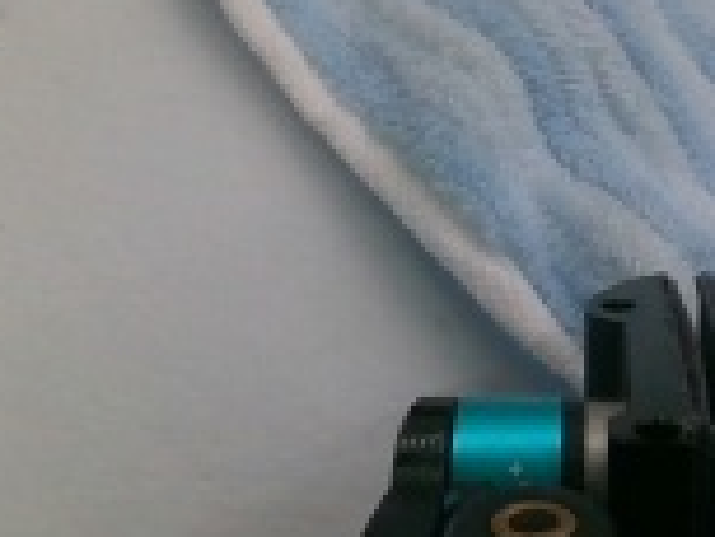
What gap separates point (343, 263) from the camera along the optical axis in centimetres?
13.1

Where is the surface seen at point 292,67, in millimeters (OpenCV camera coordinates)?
(-8, -28, 148)

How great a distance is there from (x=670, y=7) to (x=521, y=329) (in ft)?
0.270

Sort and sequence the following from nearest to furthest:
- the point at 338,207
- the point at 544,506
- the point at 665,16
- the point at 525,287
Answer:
the point at 544,506 < the point at 525,287 < the point at 338,207 < the point at 665,16

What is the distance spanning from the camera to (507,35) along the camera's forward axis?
15.2cm

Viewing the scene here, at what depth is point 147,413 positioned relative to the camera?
11.8 centimetres

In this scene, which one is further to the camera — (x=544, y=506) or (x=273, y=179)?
(x=273, y=179)

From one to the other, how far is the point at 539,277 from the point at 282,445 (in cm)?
3.4

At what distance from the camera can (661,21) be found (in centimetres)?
15.9

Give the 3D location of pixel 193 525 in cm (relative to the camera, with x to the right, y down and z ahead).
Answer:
(-1.6, 2.7, 11.0)

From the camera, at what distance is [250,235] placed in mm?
133

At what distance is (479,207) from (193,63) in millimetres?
51

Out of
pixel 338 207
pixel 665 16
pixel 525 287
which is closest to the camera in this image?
pixel 525 287

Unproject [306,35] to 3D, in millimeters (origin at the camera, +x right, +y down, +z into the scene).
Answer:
(-7, -33, 152)

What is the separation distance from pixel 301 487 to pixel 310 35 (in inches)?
2.71

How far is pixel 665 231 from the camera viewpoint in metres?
0.121

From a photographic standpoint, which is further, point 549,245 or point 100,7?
point 100,7

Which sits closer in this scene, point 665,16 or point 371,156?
point 371,156

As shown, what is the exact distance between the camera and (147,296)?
12.7 centimetres

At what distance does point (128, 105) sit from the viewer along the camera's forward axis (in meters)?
0.146

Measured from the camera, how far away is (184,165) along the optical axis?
0.459 feet

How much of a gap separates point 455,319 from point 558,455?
1.62 inches
